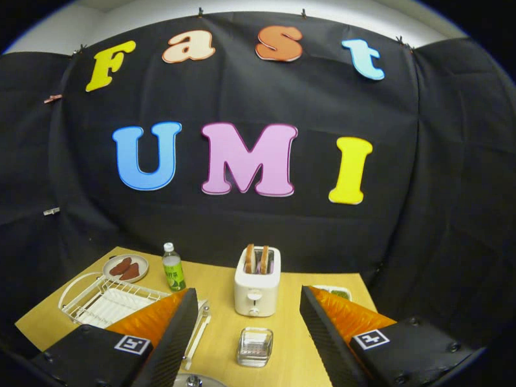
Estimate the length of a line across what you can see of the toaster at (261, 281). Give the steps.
Actual size ≈ 11.1 cm
Opposite edges: (235, 279), (279, 283)
Size in pixels = √((279 − 235)² + (283 − 279)²) = 44 px
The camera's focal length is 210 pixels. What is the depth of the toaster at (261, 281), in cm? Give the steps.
Distance from the camera = focal length × actual size ÷ size in pixels = 210 × 11.1 ÷ 44 = 53.0 cm
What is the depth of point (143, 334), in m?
0.077
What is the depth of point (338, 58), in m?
0.594
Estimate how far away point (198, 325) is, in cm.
48.0
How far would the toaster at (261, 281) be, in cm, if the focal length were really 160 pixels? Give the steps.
Distance from the camera = focal length × actual size ÷ size in pixels = 160 × 11.1 ÷ 44 = 40.4 cm
